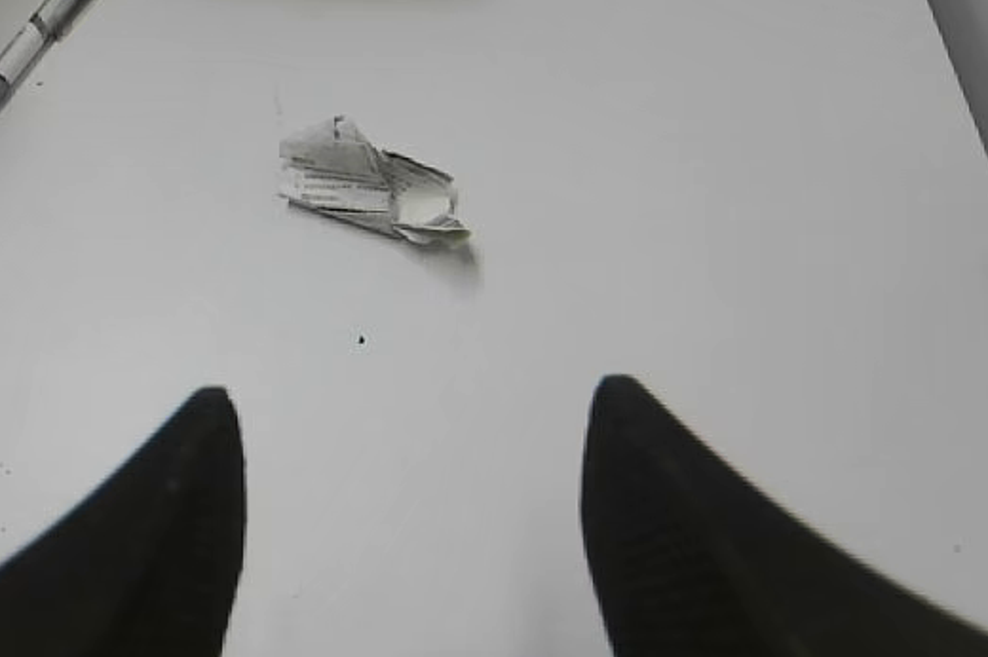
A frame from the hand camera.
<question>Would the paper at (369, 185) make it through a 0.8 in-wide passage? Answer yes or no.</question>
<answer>No.</answer>
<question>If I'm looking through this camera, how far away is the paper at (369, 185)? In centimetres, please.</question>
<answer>Roughly 38.4 cm.</answer>
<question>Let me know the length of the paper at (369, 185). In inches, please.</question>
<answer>Roughly 3.1 in.</answer>
